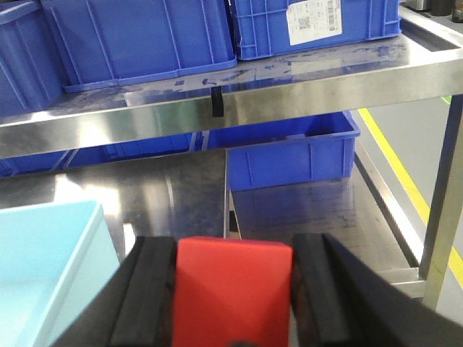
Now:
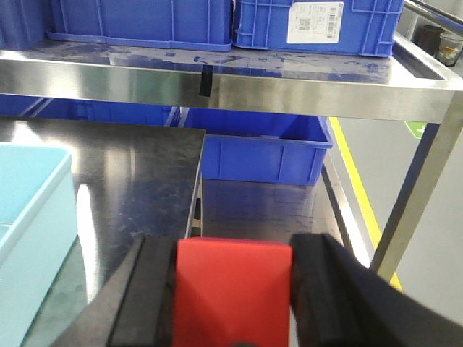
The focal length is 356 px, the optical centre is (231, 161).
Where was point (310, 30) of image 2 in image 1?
[311, 27]
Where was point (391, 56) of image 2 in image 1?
[400, 33]
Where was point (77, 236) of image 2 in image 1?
hidden
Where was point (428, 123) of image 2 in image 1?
[453, 96]
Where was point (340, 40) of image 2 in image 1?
[344, 30]
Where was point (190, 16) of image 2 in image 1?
[191, 42]
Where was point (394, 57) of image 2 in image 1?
[404, 34]
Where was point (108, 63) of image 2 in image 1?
[124, 105]
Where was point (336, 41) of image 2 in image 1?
[340, 32]
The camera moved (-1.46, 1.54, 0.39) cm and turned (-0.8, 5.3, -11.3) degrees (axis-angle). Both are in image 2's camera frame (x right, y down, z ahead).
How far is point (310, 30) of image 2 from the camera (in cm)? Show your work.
Same point in image 1: (311, 27)
Lens distortion: small
Corrected for the turn = (311, 27) rotated by (0.8, -5.3, 11.3) degrees = (302, 39)
Disparity in y = 39 - 30 = 9 px, too small to triangulate
Estimated depth ~ 68.3 cm
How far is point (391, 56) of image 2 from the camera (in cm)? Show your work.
Same point in image 1: (400, 33)
Lens distortion: small
Corrected for the turn = (400, 33) rotated by (0.8, -5.3, 11.3) degrees = (383, 64)
Disparity in x = 383 - 391 = -8 px, too small to triangulate
Estimated depth ~ 72.6 cm
